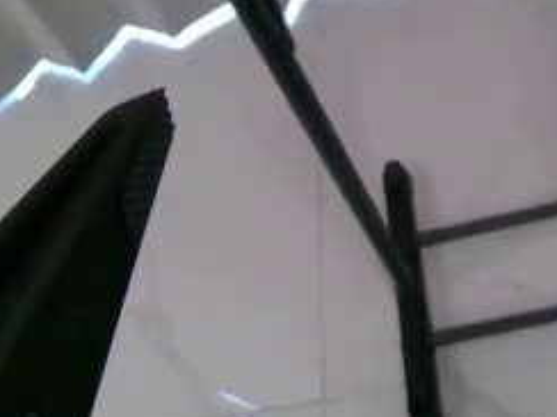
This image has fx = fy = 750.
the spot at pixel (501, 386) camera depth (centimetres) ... 85
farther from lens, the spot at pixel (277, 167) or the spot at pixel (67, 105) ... spot at pixel (67, 105)
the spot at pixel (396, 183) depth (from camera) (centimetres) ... 101
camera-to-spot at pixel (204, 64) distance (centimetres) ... 128
